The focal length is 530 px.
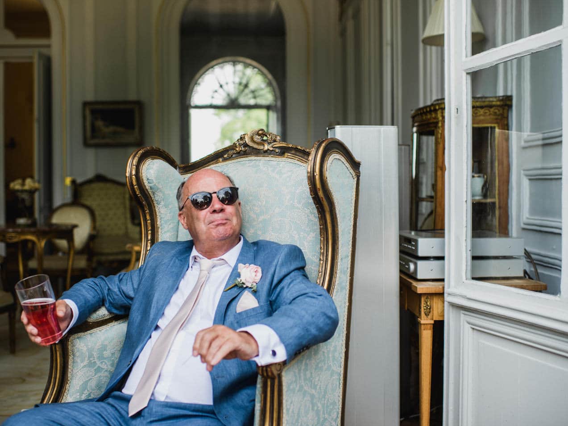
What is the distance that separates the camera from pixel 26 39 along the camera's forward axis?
270 inches

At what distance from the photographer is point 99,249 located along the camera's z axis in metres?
5.47

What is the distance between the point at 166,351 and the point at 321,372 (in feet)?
1.39

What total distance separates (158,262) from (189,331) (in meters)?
0.27

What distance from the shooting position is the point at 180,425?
129 centimetres

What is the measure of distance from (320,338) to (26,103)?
301 inches

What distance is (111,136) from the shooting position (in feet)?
21.8

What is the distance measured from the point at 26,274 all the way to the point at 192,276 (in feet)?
11.1

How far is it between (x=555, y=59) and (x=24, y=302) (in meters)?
1.49

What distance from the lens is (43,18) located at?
7075 millimetres

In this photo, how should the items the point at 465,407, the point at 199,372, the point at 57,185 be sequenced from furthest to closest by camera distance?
the point at 57,185 → the point at 465,407 → the point at 199,372

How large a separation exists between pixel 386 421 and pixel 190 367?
2.68 feet

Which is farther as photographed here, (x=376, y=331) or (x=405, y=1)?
(x=405, y=1)

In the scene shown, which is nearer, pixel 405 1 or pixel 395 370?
pixel 395 370

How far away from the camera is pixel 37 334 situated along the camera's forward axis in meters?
1.29

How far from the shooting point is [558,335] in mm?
1360

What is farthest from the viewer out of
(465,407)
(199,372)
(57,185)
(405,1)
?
(57,185)

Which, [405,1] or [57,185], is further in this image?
[57,185]

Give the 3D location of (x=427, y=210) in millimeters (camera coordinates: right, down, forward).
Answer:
(846, -13, 3107)

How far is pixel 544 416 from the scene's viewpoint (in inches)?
55.4

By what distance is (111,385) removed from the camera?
1.44 metres

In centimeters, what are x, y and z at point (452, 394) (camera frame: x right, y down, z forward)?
(55, 59, 172)

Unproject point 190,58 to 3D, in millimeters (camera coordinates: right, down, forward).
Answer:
(-1308, -2155, 7324)
